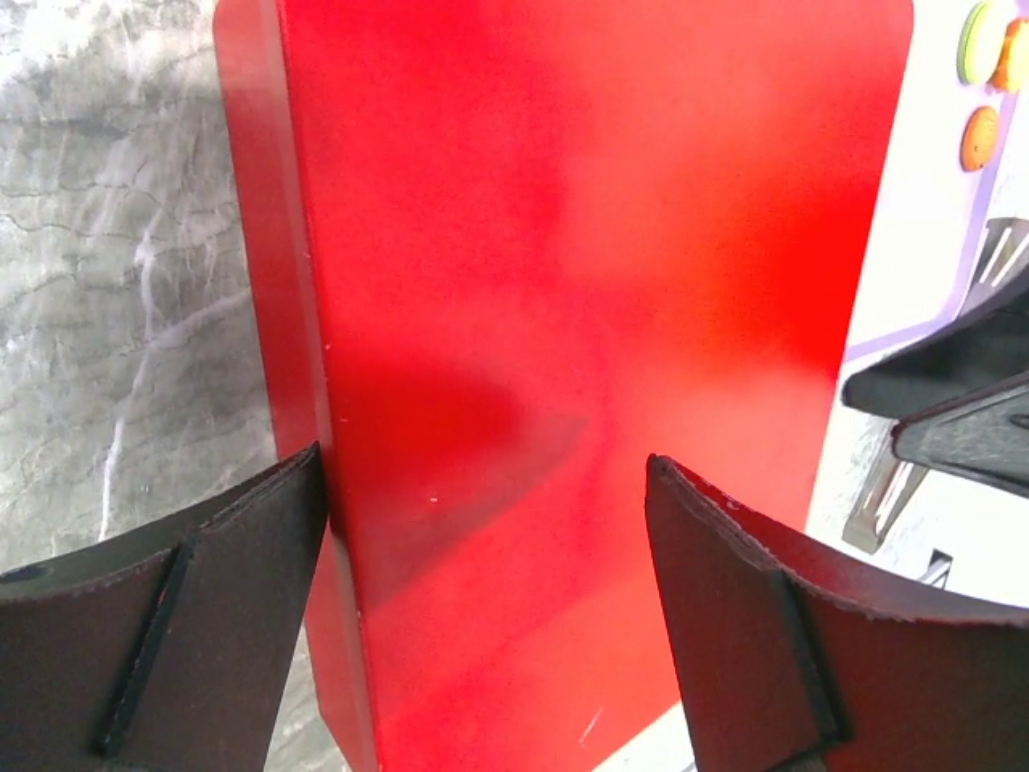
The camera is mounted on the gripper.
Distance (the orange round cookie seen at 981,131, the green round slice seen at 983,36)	6.6 cm.
